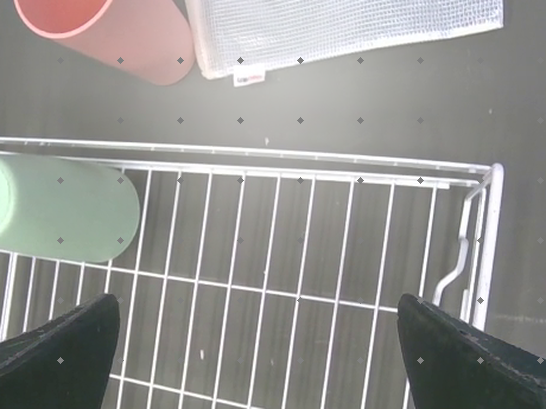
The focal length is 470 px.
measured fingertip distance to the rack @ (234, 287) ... 23.5 centimeters
